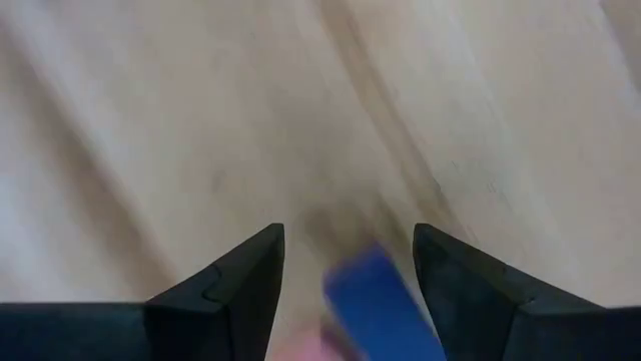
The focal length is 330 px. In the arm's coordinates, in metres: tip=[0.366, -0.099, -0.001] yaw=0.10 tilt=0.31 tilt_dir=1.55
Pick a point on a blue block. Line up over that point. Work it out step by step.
Blue block: pixel (376, 307)
Spot straight below the gripper: (349, 234)
Error right in the picture ~ 0.009 m
Error up in the picture ~ -0.027 m
Picture right, in the arm's axes = (cos(yaw), sin(yaw)) = (cos(0.10), sin(0.10)) = (0.995, 0.100)
Picture up, in the arm's axes = (-sin(yaw), cos(yaw)) = (-0.100, 0.995)
Move = error right * picture right + error up * picture up = 0.009 * (0.995, 0.100) + (-0.027) * (-0.100, 0.995) = (0.012, -0.026) m
New position = tip + move = (0.366, -0.099) + (0.012, -0.026) = (0.378, -0.125) m
Distance to move = sqrt(0.012**2 + (-0.026)**2) = 0.029 m
Lined up before the move (within 0.02 m)? 0.029 >= 0.02, so no
